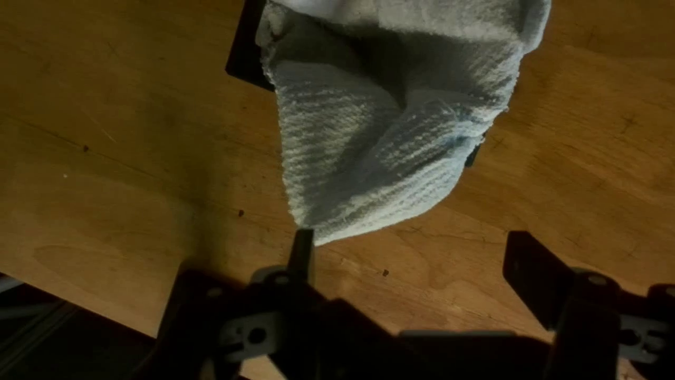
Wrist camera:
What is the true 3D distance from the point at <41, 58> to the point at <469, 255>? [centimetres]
It comes to 41.6 centimetres.

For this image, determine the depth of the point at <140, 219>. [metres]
The depth is 0.360 metres.

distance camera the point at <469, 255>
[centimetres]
33.8 centimetres.

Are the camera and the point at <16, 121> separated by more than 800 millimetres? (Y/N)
N

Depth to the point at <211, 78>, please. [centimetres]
I'd say 33.4 centimetres.

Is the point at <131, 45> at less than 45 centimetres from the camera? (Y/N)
Y

